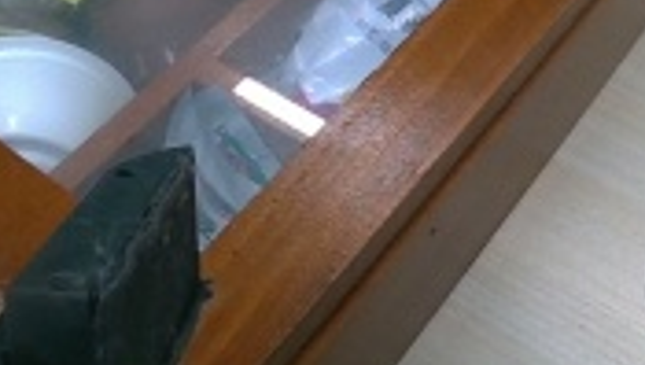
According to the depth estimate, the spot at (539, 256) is 20.4 cm from the camera.
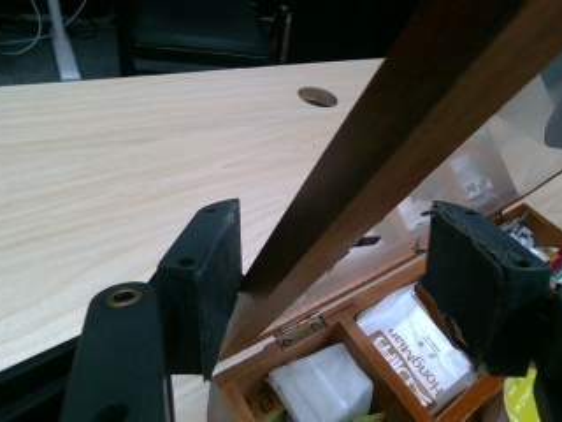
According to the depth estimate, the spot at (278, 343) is 16.7 cm from the camera.
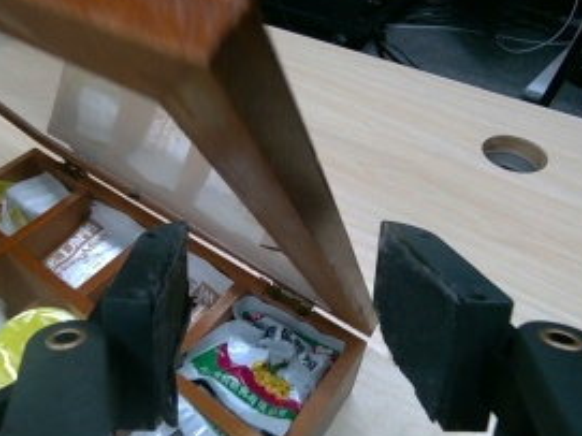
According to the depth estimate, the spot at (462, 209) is 35.7 cm from the camera.
